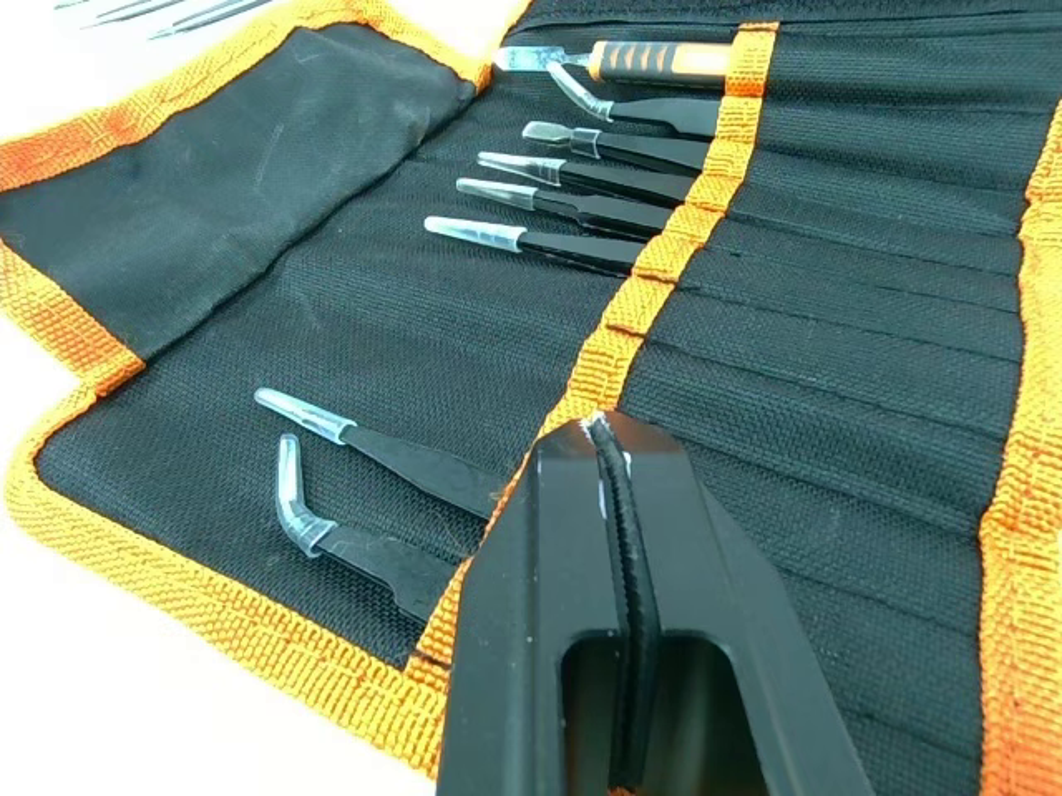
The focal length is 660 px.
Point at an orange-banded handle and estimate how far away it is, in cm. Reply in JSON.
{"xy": [639, 62], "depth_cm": 17.5}
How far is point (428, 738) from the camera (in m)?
0.08
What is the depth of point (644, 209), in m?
0.15
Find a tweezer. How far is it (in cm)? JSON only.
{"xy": [633, 219], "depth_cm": 14.9}
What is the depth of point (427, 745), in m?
0.08
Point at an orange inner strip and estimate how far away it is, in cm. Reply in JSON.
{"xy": [1023, 518], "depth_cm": 9.3}
